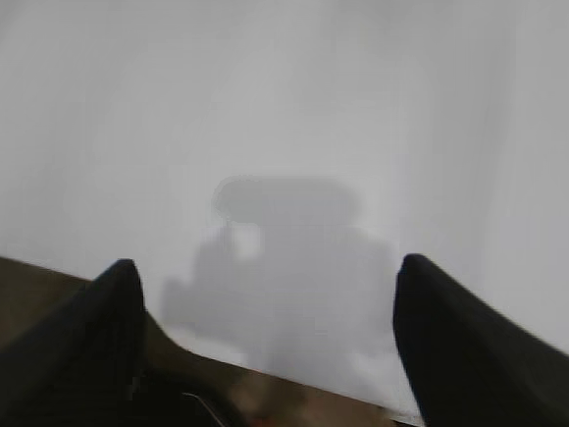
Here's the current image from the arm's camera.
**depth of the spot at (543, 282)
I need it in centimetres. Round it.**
I'd estimate 28 cm.

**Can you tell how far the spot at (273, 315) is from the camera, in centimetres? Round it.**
Maybe 28 cm.

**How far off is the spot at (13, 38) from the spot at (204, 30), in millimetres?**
Roughly 136 mm.

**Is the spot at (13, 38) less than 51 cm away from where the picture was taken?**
yes

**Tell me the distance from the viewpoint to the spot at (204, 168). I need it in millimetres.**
Roughly 306 mm from the viewpoint.

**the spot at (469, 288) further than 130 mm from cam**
yes

